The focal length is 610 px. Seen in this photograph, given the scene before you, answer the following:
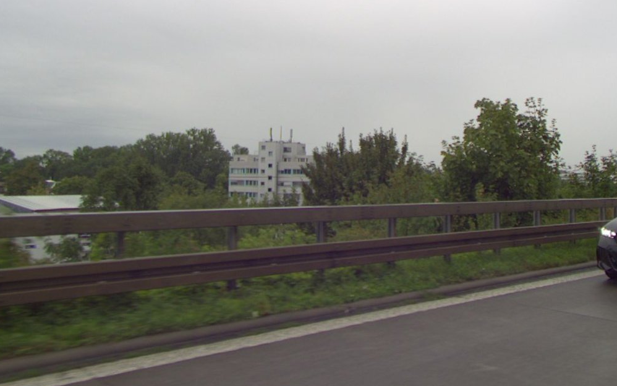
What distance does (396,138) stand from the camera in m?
24.6

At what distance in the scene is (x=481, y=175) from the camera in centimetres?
1833

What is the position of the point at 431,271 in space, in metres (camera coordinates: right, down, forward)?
(1.71, 1.05, 8.54)

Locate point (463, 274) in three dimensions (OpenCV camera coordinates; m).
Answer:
(2.23, 1.11, 8.79)

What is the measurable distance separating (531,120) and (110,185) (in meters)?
16.0

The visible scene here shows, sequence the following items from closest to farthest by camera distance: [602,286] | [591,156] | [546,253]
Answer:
[602,286] → [546,253] → [591,156]

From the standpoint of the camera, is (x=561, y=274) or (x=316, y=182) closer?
(x=561, y=274)

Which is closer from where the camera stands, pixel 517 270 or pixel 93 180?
pixel 517 270

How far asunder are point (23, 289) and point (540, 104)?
38852 millimetres

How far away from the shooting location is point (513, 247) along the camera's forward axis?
36.5ft

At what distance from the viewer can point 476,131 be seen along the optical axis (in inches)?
791

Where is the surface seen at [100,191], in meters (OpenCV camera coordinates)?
(-8.76, -0.07, 25.94)

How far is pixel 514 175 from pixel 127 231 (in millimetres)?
13708

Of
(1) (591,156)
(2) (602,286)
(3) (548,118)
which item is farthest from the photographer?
(1) (591,156)

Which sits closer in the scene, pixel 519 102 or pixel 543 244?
pixel 543 244

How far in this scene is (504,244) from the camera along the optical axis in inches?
386

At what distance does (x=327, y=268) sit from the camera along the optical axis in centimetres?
812

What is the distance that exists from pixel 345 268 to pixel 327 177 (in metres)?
15.5

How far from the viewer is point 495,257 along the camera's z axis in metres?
10.2

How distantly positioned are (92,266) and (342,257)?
3.12 meters

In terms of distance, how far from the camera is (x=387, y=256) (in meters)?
8.09

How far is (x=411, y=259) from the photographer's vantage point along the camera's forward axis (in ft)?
30.9

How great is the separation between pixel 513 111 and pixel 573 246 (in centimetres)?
735
